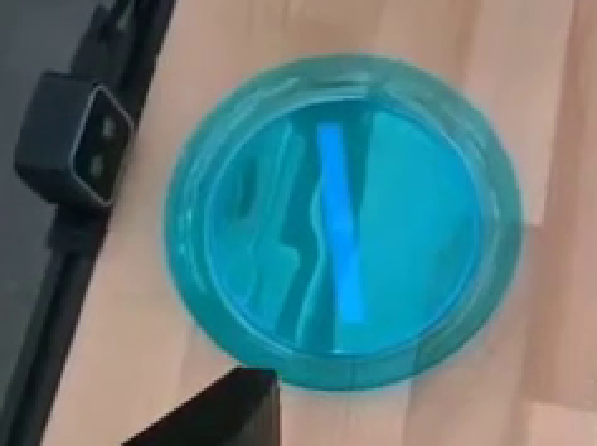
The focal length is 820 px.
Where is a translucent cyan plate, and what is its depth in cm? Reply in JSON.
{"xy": [346, 202], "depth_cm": 38.2}
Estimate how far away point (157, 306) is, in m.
0.369
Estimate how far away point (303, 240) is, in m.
0.376
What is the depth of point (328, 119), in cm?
39.5
